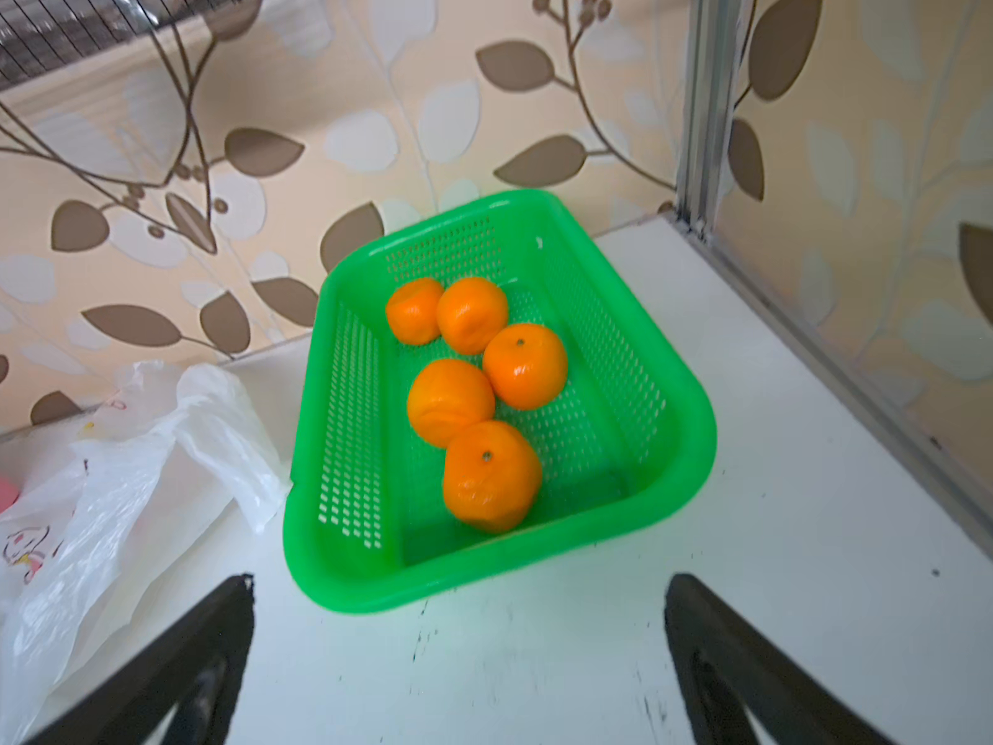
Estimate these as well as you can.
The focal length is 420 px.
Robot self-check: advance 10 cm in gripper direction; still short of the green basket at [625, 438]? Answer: Yes.
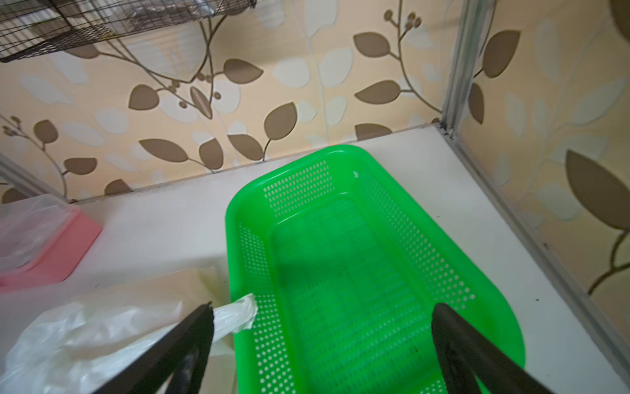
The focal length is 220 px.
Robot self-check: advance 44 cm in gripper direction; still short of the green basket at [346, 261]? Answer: No.
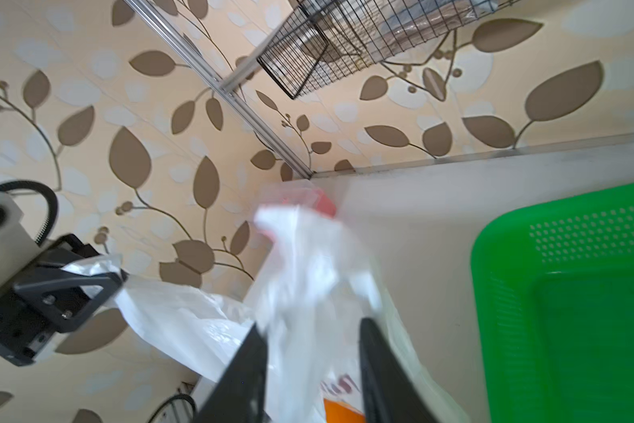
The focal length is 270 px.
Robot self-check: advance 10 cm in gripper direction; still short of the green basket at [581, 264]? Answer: Yes.
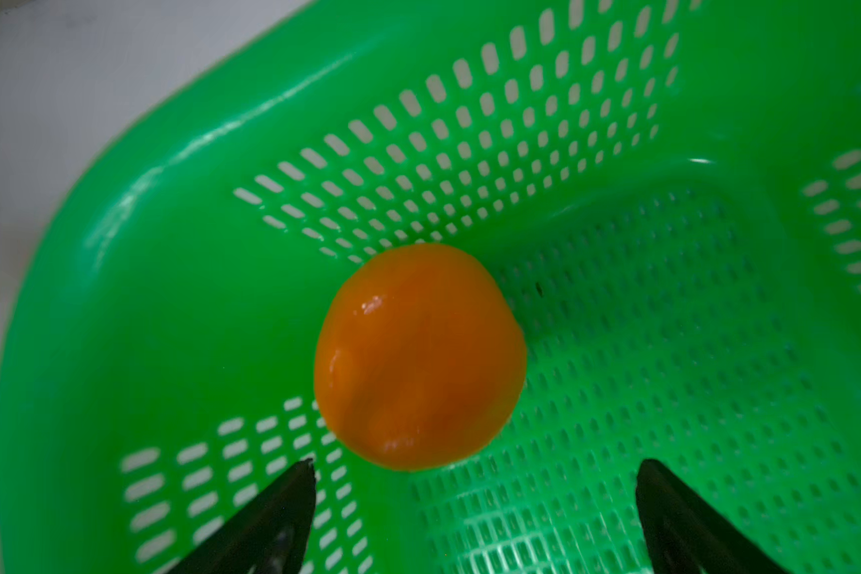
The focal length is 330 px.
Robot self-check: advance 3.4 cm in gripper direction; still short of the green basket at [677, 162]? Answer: Yes.
